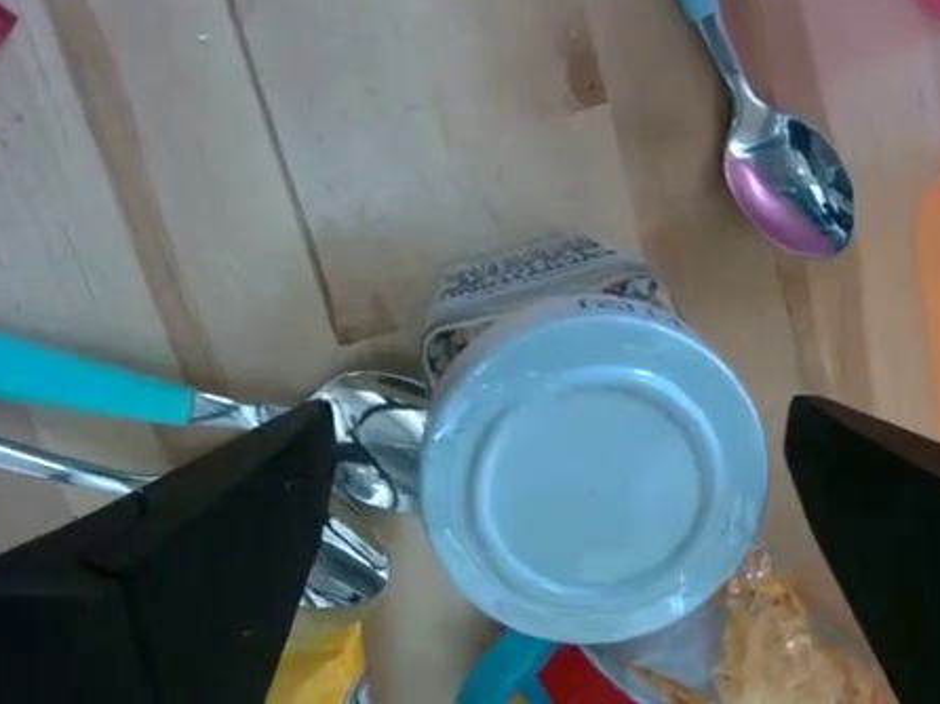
Measure the gap from the fingertips to the white lid. -> 2.3 centimeters
